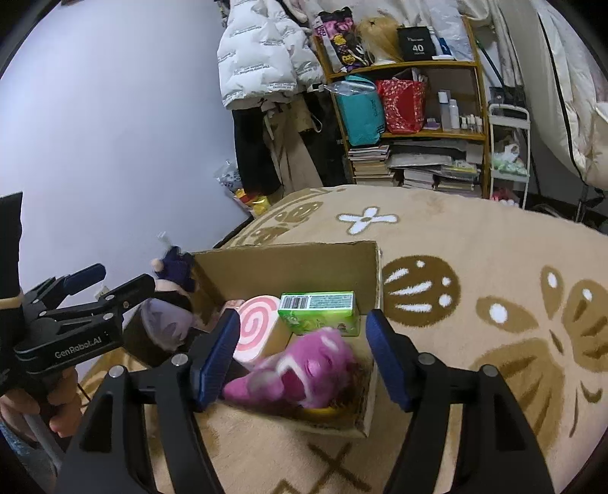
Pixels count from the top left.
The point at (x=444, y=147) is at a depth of 86 cm.
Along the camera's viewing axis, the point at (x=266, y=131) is 99 cm out.
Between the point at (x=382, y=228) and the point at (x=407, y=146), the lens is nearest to the point at (x=382, y=228).
